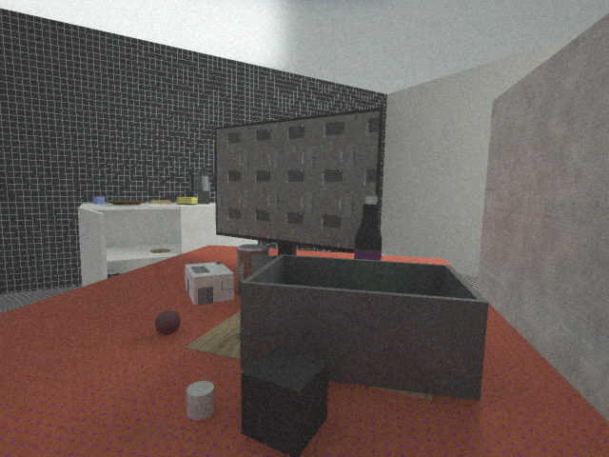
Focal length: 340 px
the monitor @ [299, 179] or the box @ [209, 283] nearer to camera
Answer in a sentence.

The box is closer.

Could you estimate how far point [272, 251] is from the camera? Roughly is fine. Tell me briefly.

Looks like 1.31 m.

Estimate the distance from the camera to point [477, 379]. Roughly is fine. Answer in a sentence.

I'd estimate 0.40 m.

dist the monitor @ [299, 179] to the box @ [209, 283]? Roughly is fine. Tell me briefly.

Approximately 0.44 m.

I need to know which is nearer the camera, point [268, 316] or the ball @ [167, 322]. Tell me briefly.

point [268, 316]

